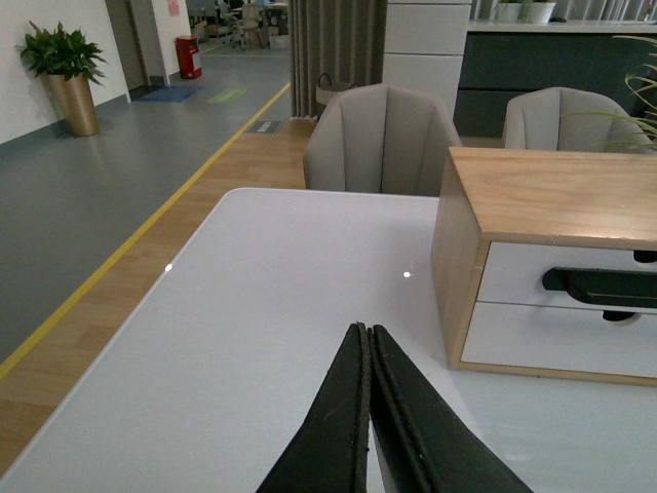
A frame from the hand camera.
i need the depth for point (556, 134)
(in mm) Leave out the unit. 1165
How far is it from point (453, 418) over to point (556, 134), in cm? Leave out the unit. 131.9
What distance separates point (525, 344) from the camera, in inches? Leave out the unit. 19.2
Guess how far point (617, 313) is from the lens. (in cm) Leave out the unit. 44.4
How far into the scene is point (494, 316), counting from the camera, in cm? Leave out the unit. 46.7
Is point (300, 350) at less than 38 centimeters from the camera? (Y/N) N
